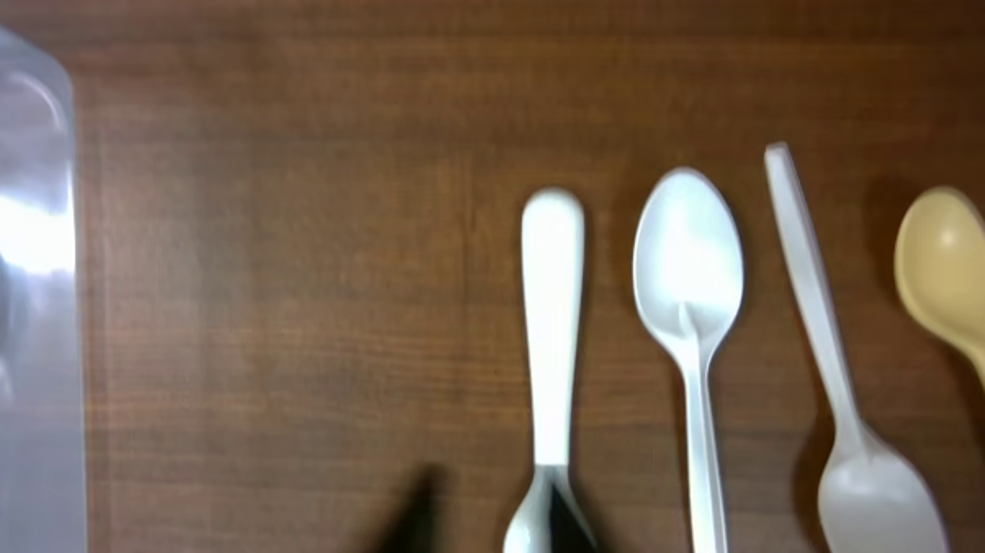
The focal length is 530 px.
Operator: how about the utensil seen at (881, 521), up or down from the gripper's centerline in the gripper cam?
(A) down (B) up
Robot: (A) down
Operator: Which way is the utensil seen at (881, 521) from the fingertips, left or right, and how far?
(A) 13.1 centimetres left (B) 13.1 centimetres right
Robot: (B) 13.1 centimetres right
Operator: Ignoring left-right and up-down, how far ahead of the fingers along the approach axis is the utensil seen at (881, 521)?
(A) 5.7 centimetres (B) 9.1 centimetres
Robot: (A) 5.7 centimetres
